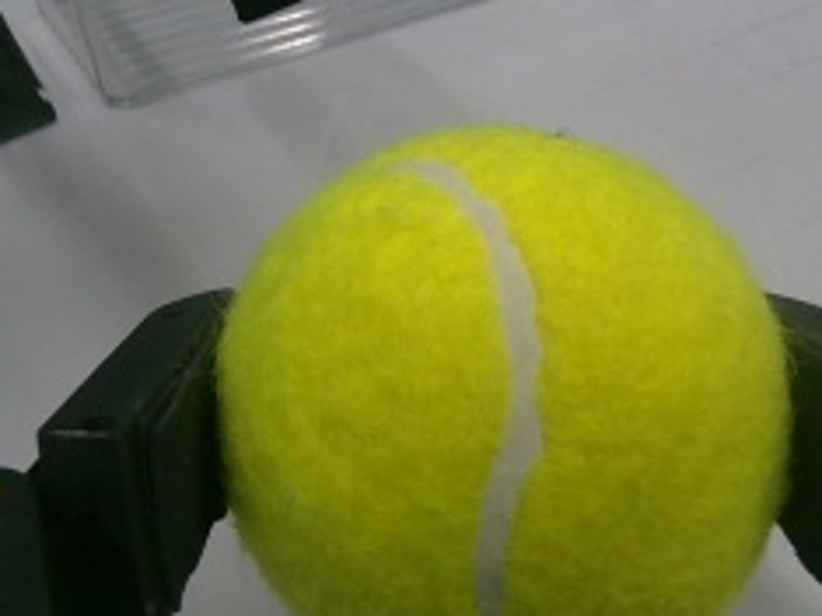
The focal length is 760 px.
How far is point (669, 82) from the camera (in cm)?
28.4
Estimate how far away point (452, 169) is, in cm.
6.4
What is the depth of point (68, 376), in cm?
18.2
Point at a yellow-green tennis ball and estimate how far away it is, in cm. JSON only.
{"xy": [505, 358], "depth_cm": 5.6}
